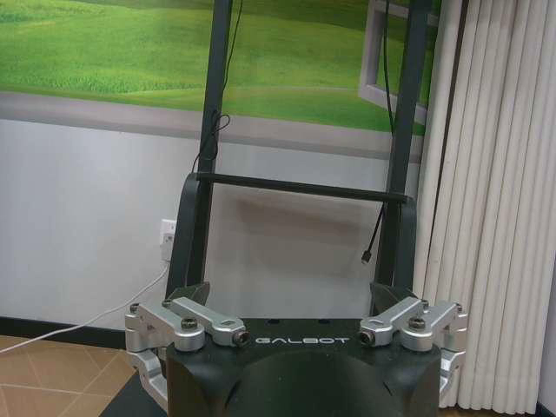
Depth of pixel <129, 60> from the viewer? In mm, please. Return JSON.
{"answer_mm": 1022}
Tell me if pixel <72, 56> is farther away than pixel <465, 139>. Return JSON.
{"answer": true}
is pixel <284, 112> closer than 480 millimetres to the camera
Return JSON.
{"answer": false}
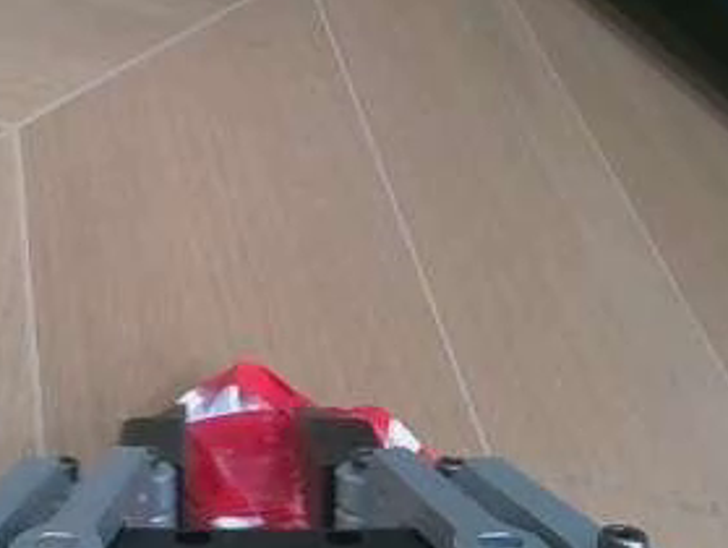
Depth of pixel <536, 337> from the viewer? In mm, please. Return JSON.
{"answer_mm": 376}
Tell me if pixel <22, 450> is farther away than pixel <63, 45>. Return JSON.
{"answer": false}
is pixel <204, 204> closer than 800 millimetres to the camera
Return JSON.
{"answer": true}
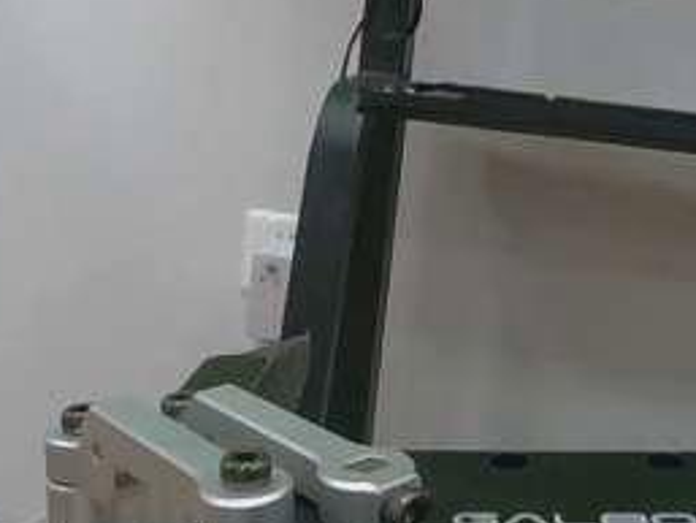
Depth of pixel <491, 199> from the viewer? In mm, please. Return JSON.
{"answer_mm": 1040}
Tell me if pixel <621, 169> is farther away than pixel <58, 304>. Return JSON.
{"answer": false}
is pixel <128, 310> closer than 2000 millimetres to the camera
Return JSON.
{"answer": true}
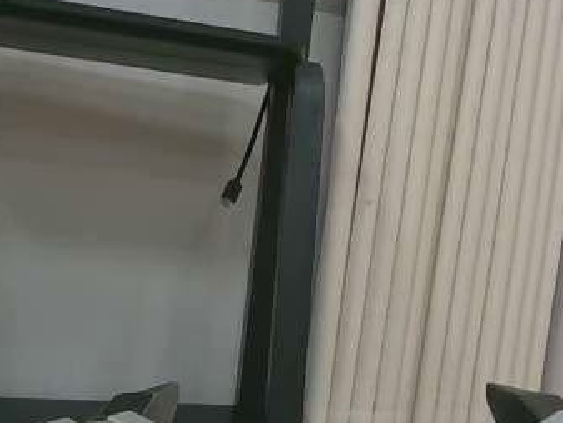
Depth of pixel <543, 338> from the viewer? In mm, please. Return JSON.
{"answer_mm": 967}
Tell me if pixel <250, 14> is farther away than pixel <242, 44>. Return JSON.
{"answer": true}
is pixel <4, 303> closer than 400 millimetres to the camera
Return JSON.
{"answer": false}
